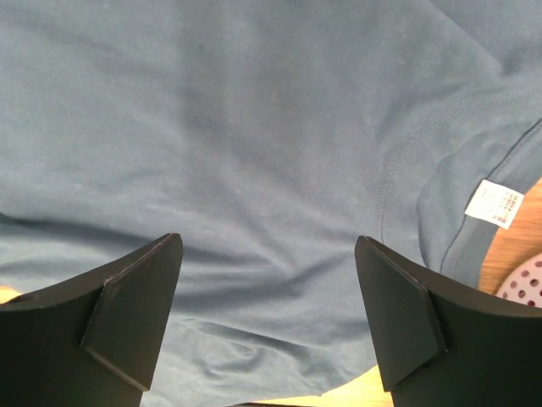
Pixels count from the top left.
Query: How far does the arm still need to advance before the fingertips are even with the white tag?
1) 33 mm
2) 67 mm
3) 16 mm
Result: 2)
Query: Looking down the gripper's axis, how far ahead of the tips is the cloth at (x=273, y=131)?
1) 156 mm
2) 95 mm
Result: 2)
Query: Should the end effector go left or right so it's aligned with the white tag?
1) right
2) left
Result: 1)
